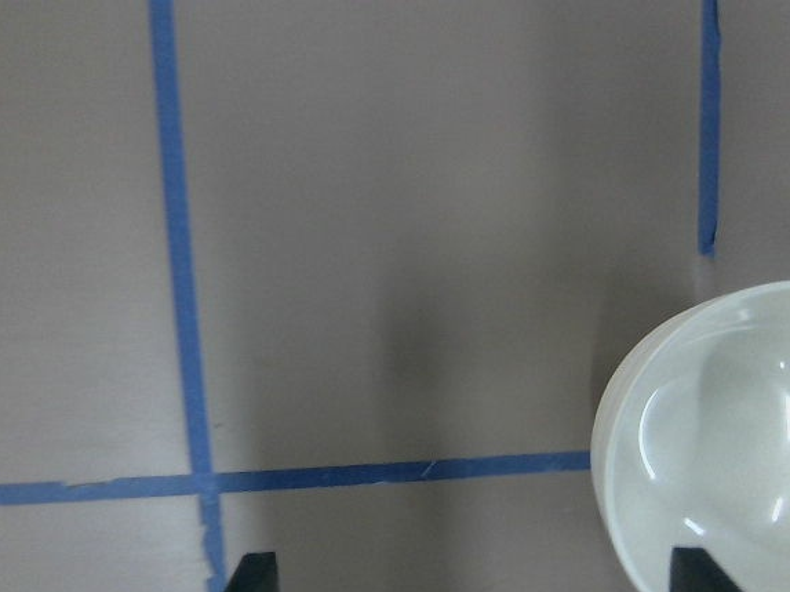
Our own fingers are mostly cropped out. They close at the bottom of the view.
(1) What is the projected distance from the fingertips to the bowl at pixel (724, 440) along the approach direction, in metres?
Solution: 0.159 m
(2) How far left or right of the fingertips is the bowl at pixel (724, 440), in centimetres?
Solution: 13.8 cm right
